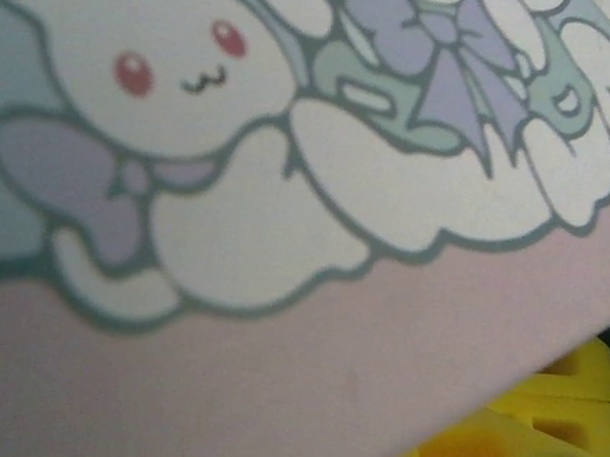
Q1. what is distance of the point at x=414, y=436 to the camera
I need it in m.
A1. roughly 0.053 meters

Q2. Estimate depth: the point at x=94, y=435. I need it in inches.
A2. roughly 1.5 inches

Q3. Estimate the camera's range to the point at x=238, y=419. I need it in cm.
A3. roughly 4.5 centimeters

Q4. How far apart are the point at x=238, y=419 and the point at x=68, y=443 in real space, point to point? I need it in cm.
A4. roughly 1.3 centimeters

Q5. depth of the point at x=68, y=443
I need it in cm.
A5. roughly 3.9 centimeters

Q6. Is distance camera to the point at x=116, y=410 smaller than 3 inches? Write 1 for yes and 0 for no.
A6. 1

